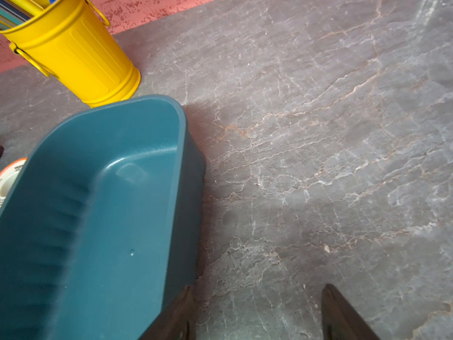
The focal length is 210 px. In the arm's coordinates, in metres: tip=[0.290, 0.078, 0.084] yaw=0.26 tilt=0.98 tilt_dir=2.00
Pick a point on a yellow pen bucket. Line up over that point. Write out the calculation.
Yellow pen bucket: at (65, 42)
Where the gripper would land: (279, 299)
Error right in the picture ≈ -0.221 m
Error up in the picture ≈ 0.240 m
Picture right, in the arm's axes = (cos(yaw), sin(yaw)) = (cos(0.26), sin(0.26)) = (0.966, 0.257)
Picture up, in the arm's axes = (-sin(yaw), cos(yaw)) = (-0.257, 0.966)
Move = error right × picture right + error up × picture up = -0.221 × (0.966, 0.257) + 0.240 × (-0.257, 0.966) = (-0.275, 0.175) m
Target = tip + move = (0.290, 0.078) + (-0.275, 0.175) = (0.015, 0.253) m
Distance to move = √((-0.275)² + 0.175²) = 0.326 m
Lined up already (within 0.02 m)? 0.326 ≥ 0.02, so no
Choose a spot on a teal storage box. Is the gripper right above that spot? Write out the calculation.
Teal storage box: at (85, 259)
Where the gripper would land: (279, 299)
Error right in the picture ≈ -0.192 m
Error up in the picture ≈ 0.032 m
Picture right, in the arm's axes = (cos(yaw), sin(yaw)) = (cos(0.26), sin(0.26)) = (0.966, 0.257)
Picture up, in the arm's axes = (-sin(yaw), cos(yaw)) = (-0.257, 0.966)
Move = error right × picture right + error up × picture up = -0.192 × (0.966, 0.257) + 0.032 × (-0.257, 0.966) = (-0.194, -0.018) m
Target = tip + move = (0.290, 0.078) + (-0.194, -0.018) = (0.096, 0.060) m
Distance to move = √((-0.194)² + (-0.018)²) = 0.195 m
Lined up (within 0.02 m)? 0.195 ≥ 0.02, so no
